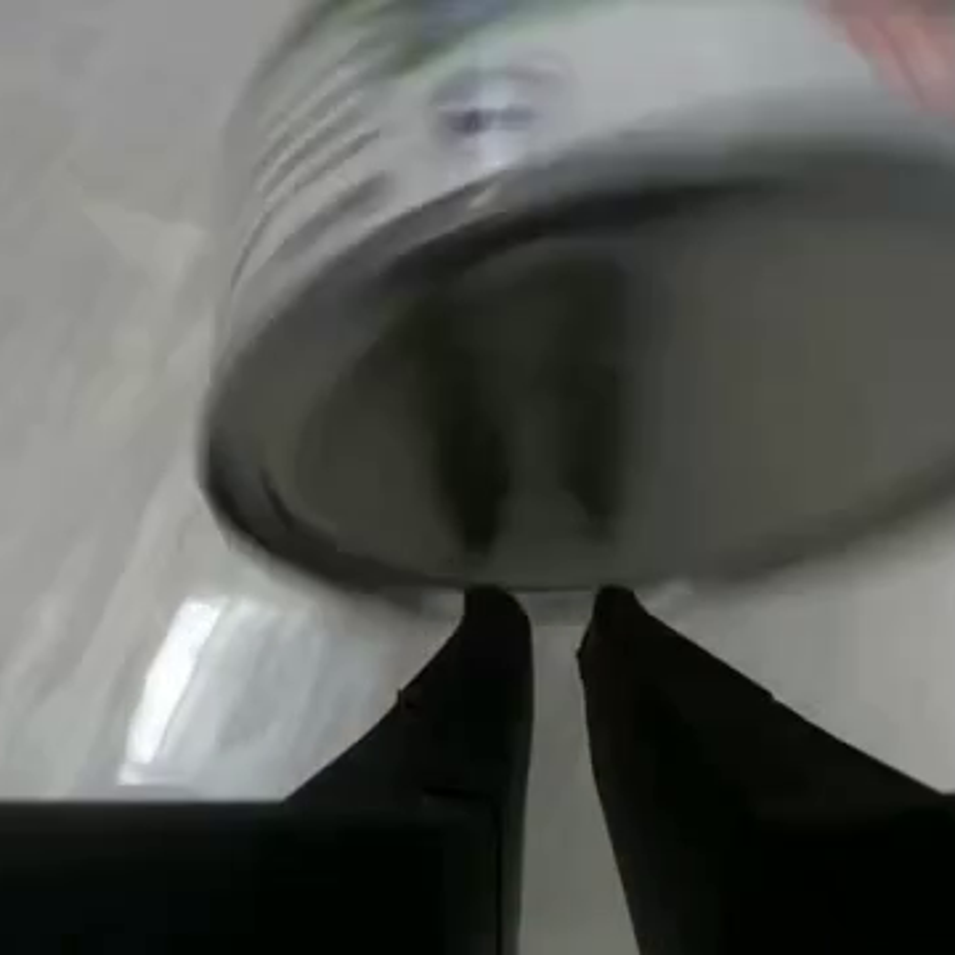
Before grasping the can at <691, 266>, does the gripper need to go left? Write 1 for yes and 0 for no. 0
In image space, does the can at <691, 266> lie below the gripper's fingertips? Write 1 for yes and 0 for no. 0
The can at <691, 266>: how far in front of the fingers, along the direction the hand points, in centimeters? 0.9 cm
